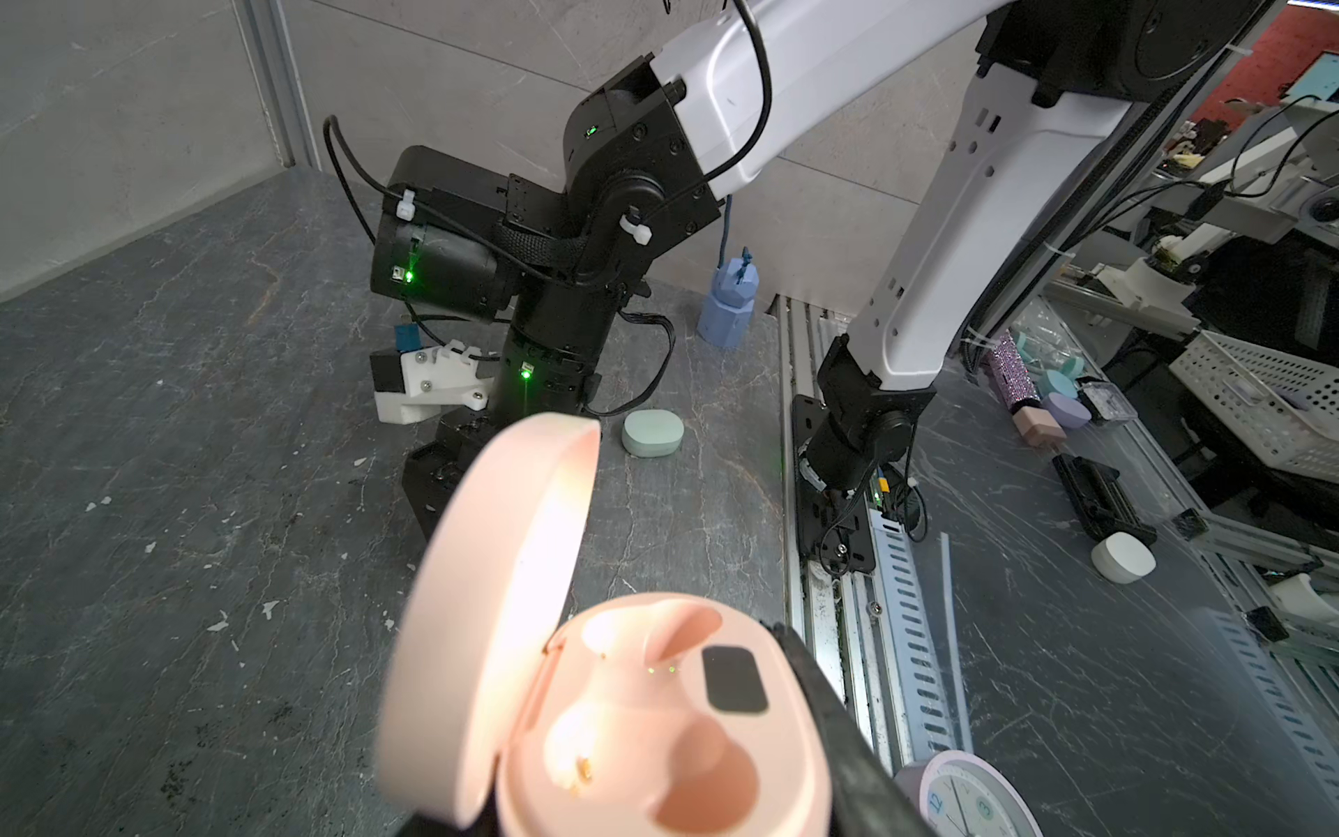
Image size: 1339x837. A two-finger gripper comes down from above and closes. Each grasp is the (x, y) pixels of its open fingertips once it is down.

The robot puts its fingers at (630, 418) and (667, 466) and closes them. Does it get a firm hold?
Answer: Yes

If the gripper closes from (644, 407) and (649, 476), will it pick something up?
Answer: Yes

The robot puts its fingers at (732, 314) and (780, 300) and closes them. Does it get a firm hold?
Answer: No

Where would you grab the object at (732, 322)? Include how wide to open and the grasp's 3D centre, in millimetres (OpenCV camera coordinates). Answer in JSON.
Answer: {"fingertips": [[707, 271], [762, 296]], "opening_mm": 72, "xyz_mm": [79, -126, 565]}

